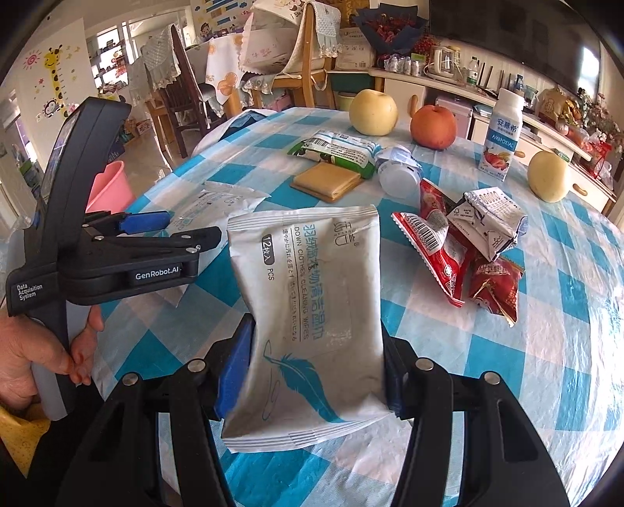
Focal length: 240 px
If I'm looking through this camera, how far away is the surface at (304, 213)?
About 13.5 centimeters.

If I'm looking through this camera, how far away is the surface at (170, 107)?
About 115.3 centimeters.

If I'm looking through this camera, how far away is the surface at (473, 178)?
About 26.1 centimeters.

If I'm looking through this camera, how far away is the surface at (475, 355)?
About 12.8 centimeters.

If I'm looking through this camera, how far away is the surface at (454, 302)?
About 14.4 centimeters.

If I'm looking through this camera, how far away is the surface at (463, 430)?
About 9.7 centimeters.

